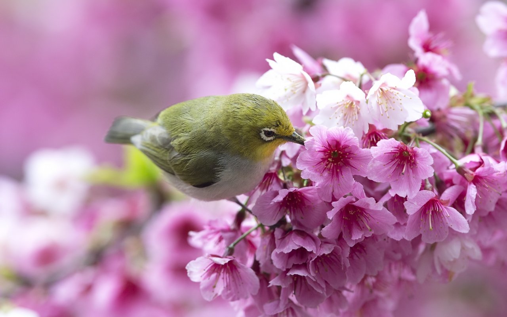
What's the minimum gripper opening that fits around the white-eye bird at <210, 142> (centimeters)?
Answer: 5.3cm
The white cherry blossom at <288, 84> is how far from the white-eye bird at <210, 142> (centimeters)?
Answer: 5.4cm
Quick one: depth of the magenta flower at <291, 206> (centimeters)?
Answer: 31.8cm
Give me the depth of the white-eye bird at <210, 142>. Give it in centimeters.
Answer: 36.9cm
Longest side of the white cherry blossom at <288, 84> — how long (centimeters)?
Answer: 3.3cm
